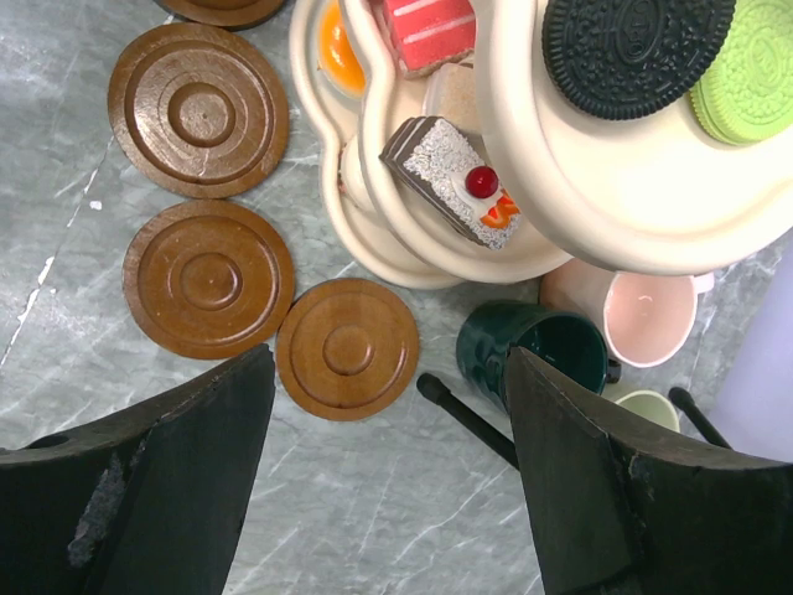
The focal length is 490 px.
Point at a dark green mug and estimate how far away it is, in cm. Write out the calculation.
Pixel: (563, 337)
Edge pixels: (457, 364), (601, 336)
Size in pixels = √((601 − 457)² + (364 − 336)²) = 147 px
Real size ≈ 10.9 cm
Distance from the camera = focal length × real size ÷ size in pixels = 490 × 10.9 ÷ 147 = 36.3 cm
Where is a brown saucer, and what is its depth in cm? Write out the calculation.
Pixel: (196, 102)
Edge pixels: (109, 110), (288, 110)
Size in pixels = 288 − 109 = 179 px
Real size ≈ 10.9 cm
Distance from the camera = focal length × real size ÷ size in pixels = 490 × 10.9 ÷ 179 = 29.8 cm
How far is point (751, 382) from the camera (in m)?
0.520
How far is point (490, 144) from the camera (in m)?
0.137
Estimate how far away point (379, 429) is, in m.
0.394
